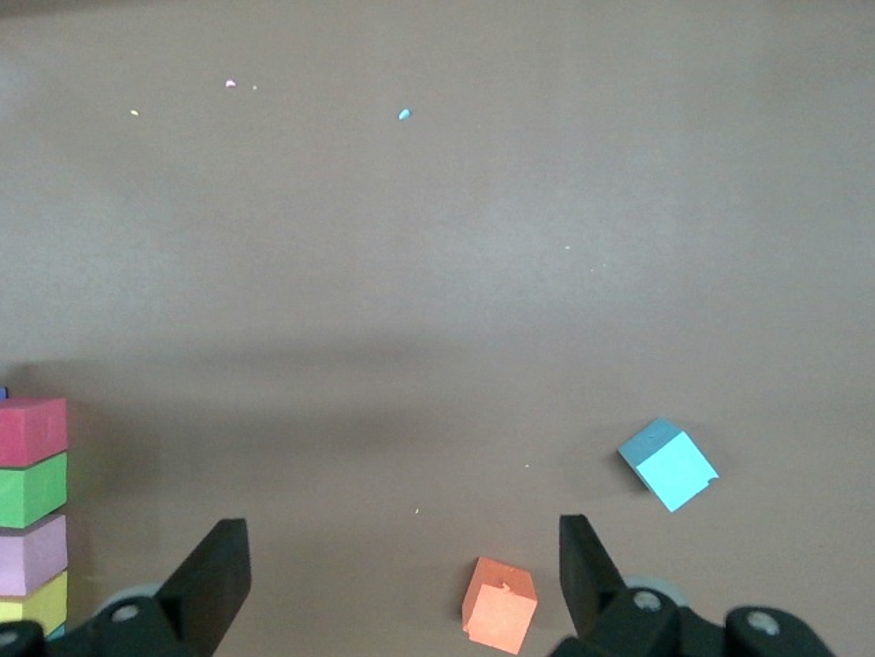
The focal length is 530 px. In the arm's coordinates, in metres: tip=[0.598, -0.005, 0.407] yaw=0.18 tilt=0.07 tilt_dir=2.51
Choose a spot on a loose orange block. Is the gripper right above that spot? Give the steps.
Loose orange block: pixel (501, 605)
Spot straight below the gripper: (446, 361)
Offset right in the picture ≈ 0.053 m
Offset up in the picture ≈ -0.242 m
Picture right, in the arm's axes = (cos(yaw), sin(yaw)) = (cos(0.18), sin(0.18)) = (0.984, 0.179)
Picture up, in the arm's axes = (-sin(yaw), cos(yaw)) = (-0.179, 0.984)
Move = offset right · picture right + offset up · picture up = 0.053 · (0.984, 0.179) + (-0.242) · (-0.179, 0.984) = (0.095, -0.229) m
New position = tip + move = (0.598, -0.005) + (0.095, -0.229) = (0.693, -0.234) m
Distance to move = √(0.095² + (-0.229)²) = 0.248 m
Lined up (within 0.02 m)? 0.248 ≥ 0.02, so no
